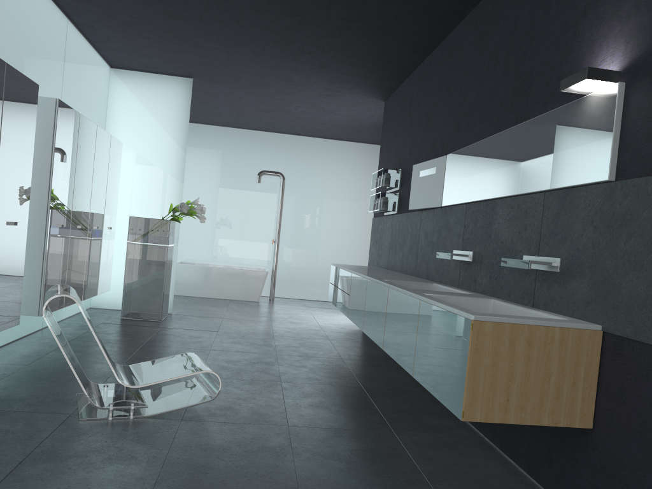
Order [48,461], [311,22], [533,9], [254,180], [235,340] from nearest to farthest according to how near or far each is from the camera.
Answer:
[48,461]
[533,9]
[311,22]
[235,340]
[254,180]

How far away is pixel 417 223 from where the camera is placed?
6.69 m

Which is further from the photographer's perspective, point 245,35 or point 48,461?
point 245,35

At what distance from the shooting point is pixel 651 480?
2.59m

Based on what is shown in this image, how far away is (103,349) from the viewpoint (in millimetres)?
3919

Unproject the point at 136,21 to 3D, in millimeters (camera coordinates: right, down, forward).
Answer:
(-2251, -2798, 6708)

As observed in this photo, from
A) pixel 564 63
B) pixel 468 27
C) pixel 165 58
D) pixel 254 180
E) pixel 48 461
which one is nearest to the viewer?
pixel 48 461

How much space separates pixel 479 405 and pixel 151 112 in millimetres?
7572

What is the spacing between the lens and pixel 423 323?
3737 millimetres

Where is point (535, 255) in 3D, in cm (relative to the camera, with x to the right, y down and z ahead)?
(141, -1, 381)

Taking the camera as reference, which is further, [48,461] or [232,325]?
[232,325]

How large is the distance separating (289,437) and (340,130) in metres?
8.98

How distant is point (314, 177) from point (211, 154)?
2.40m

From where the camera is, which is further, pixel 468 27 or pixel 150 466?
pixel 468 27

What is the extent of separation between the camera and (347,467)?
353 cm

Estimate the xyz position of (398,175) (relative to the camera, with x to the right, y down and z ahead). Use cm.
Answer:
(99, -112, 777)

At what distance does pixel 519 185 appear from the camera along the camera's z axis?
410 cm

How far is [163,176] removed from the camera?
896cm

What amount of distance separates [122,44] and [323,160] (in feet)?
20.0

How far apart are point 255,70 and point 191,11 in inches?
80.3

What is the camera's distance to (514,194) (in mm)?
4165

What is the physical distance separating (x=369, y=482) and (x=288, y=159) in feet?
34.0

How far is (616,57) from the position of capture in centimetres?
314
